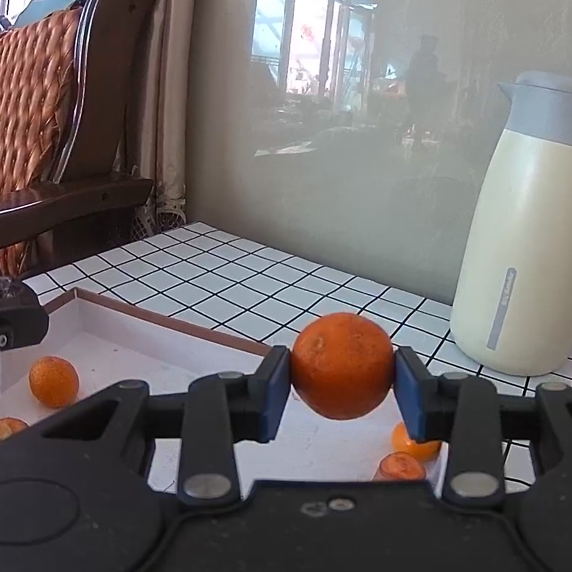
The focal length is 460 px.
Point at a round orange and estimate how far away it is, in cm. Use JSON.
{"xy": [341, 361], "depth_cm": 13.5}
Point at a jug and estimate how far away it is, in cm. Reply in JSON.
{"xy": [537, 232], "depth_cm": 36.2}
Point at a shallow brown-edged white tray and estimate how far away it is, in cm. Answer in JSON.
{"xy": [111, 342], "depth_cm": 36.7}
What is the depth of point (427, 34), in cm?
50.2
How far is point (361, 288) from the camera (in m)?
0.554
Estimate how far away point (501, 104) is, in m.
0.484
